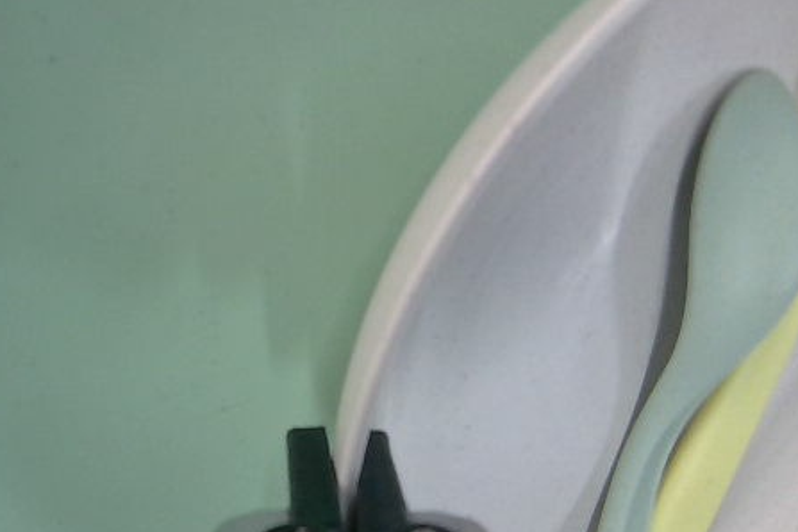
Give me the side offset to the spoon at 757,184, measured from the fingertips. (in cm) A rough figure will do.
Something like 9 centimeters to the right.
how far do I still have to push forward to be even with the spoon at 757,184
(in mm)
Roughly 25 millimeters ahead of the tips.
